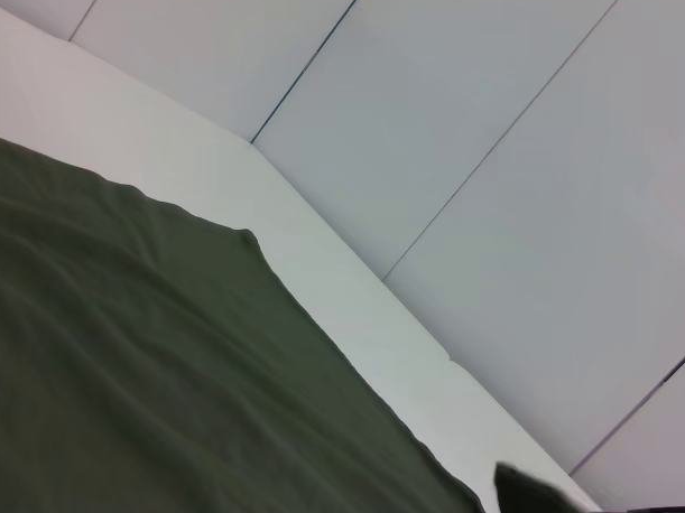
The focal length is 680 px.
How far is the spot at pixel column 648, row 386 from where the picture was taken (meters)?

0.868 m.

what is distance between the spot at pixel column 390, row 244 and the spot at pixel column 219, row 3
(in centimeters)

45.9 cm.

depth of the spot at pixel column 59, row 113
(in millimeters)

679 mm.

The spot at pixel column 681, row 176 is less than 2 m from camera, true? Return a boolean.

True

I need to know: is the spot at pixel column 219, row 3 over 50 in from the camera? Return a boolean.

False

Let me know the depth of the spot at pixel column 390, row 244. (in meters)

1.097 m.

